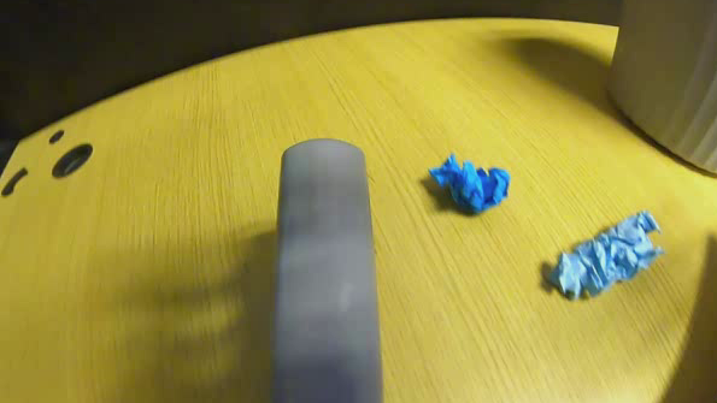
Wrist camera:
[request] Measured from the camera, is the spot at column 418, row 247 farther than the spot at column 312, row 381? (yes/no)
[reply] yes
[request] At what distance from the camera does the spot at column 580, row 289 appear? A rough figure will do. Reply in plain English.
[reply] It's about 212mm away.
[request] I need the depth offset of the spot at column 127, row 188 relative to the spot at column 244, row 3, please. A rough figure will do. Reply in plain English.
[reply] Just about -60mm.
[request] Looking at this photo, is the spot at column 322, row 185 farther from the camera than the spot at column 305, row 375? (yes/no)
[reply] yes
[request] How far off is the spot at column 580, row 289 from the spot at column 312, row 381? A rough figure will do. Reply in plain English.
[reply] Best guess: 194mm.
